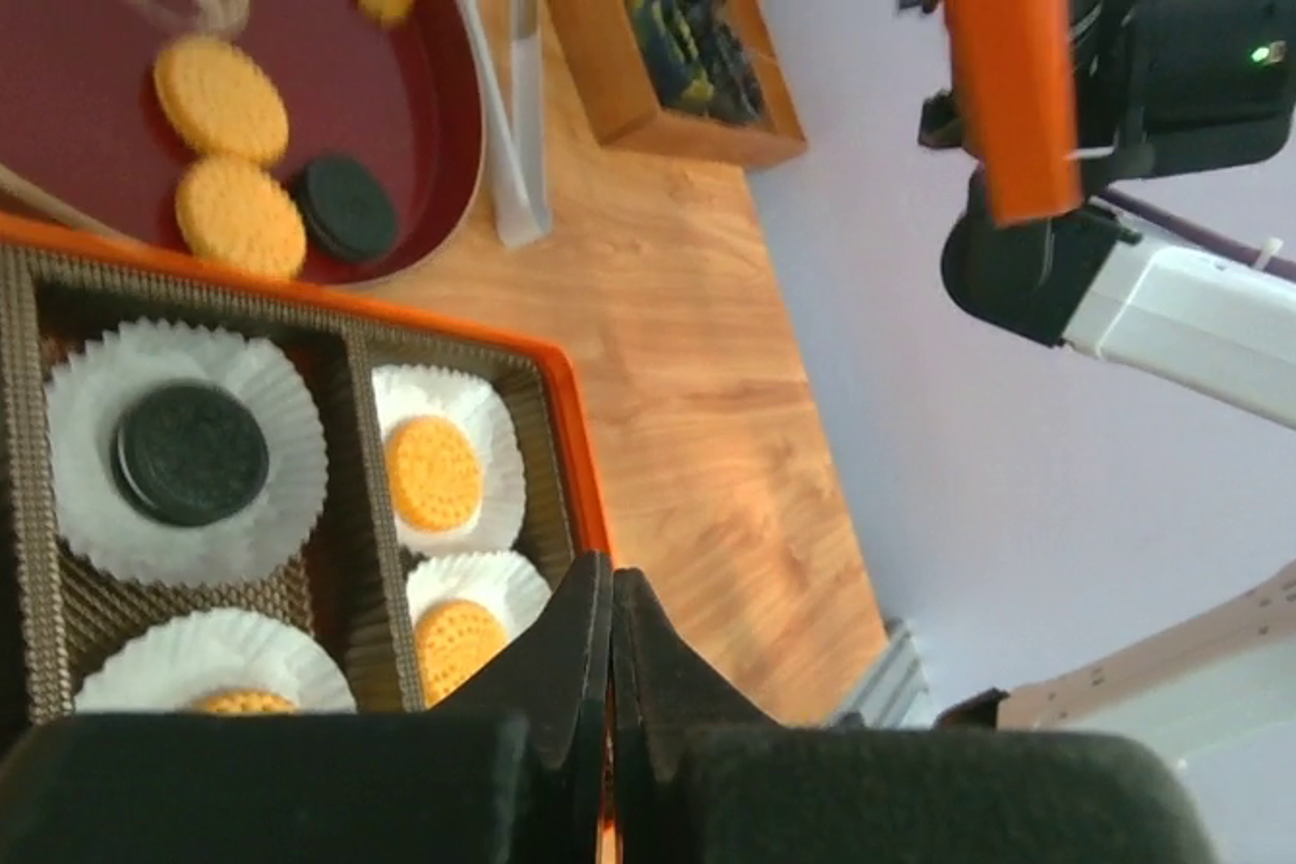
Not the pixel distance, the real one: how far is the tan cookie seen at (236, 211) from the golden cookie seen at (219, 95) (mm)?
About 46 mm apart.
the black cookie seen at (190, 443), width
Give it in mm.
About 47 mm, judging by the image.
